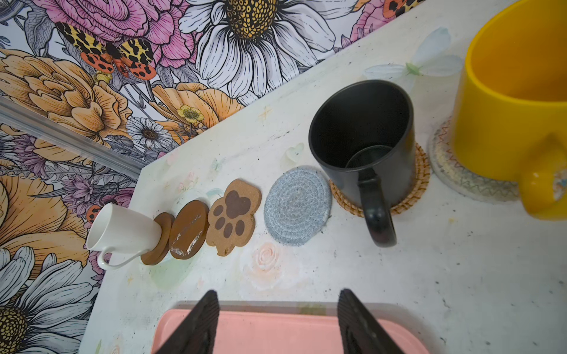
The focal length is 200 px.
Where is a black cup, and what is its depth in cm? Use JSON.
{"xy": [361, 130], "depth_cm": 21.3}
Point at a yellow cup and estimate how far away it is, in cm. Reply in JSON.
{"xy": [508, 126], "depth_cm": 11.9}
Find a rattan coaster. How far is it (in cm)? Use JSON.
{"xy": [422, 162], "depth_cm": 21.2}
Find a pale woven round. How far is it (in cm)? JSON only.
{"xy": [298, 201], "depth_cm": 27.9}
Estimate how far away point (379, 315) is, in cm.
18.9
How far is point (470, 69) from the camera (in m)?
0.125
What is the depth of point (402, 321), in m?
0.178
